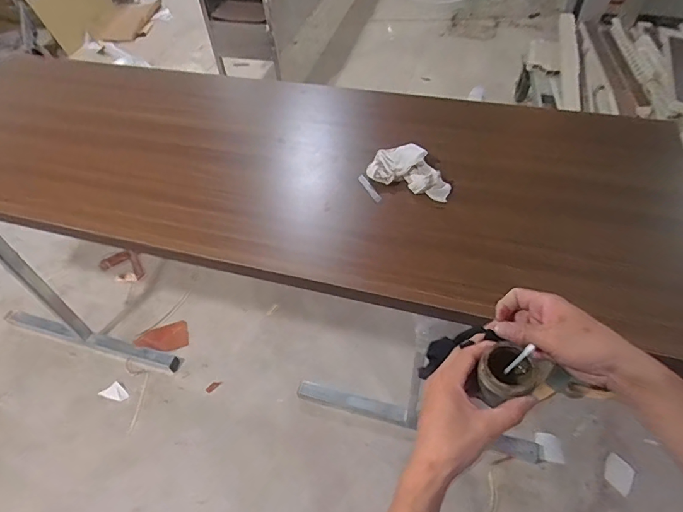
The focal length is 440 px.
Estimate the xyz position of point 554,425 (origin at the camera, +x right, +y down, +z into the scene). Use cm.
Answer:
(73.1, 58.3, 150.8)

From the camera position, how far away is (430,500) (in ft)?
1.294

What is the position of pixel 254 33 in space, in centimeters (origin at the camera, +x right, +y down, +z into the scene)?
(-44.7, -114.1, 222.2)

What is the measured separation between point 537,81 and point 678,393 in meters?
2.404

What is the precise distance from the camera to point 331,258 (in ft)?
2.957

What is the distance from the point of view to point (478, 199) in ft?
3.576

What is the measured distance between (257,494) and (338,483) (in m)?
0.257

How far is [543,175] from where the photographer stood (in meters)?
1.056

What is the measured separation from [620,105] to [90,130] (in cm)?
226.9

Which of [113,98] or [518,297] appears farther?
[113,98]

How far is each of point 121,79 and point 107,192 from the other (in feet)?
1.798

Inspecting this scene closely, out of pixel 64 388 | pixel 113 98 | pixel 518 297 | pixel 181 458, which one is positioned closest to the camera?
pixel 518 297

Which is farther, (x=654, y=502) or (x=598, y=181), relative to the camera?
(x=654, y=502)

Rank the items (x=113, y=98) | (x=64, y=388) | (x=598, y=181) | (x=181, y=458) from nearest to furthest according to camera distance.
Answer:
(x=598, y=181) → (x=113, y=98) → (x=181, y=458) → (x=64, y=388)

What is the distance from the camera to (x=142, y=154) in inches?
45.39

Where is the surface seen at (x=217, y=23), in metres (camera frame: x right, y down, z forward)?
(-0.647, -1.208, 2.253)

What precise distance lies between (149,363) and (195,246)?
965 mm

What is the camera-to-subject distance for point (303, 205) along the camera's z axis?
1008 mm

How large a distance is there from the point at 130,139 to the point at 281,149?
1.415ft

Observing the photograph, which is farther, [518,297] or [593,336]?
[518,297]

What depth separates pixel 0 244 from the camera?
130.7cm

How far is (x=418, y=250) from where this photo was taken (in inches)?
36.21

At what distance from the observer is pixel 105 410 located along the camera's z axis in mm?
1577
